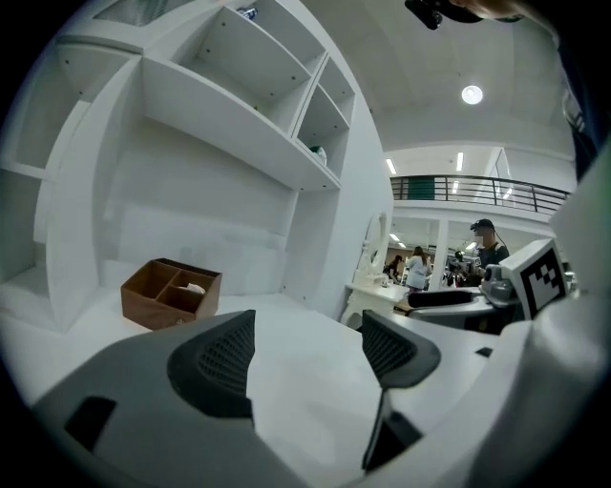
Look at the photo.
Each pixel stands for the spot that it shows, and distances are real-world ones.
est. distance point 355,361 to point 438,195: 488.7 centimeters
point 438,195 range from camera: 313.5 centimeters
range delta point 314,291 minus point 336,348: 23.5 centimeters
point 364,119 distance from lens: 111.7 centimeters
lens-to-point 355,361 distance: 27.1 centimeters
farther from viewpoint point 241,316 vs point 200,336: point 241,316
